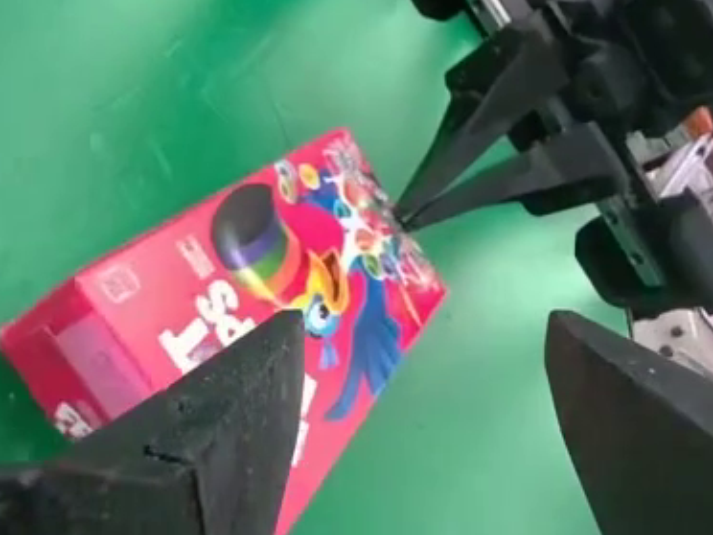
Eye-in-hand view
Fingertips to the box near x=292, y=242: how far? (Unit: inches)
2.4 inches.
